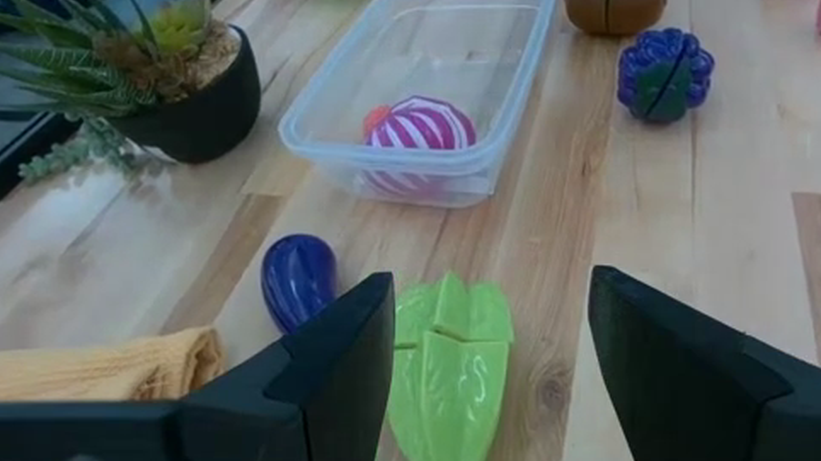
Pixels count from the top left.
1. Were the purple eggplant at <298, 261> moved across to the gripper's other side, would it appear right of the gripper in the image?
yes
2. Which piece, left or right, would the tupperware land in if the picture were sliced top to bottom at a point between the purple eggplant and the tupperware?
right
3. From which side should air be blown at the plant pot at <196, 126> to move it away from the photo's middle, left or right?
right
